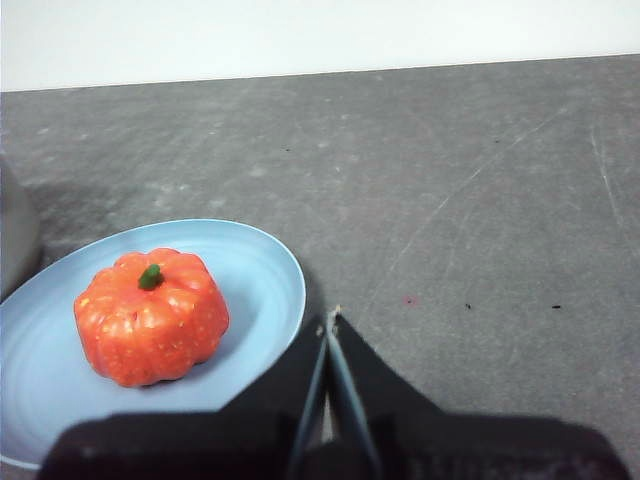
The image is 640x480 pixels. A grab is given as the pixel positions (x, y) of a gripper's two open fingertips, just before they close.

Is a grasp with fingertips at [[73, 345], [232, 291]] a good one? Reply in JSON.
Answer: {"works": true}

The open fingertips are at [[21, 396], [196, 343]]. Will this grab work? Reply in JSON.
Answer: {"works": false, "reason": "finger_hits_object"}

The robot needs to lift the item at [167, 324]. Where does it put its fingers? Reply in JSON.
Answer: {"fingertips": [[70, 353], [228, 283]]}

